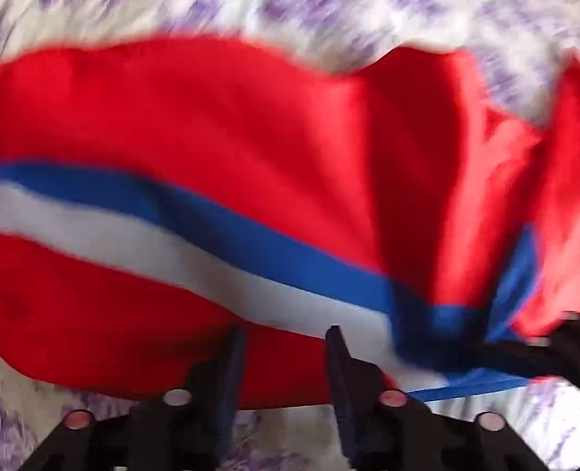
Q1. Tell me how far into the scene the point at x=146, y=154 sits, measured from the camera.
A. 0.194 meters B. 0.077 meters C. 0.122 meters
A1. C.

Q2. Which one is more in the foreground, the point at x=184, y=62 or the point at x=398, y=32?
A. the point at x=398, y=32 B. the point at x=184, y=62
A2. B.

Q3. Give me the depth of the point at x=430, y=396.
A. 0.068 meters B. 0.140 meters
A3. B.

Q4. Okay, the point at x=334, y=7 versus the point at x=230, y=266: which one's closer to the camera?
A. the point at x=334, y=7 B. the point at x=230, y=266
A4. B.

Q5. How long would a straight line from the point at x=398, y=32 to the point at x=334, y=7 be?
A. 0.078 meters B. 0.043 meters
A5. B.

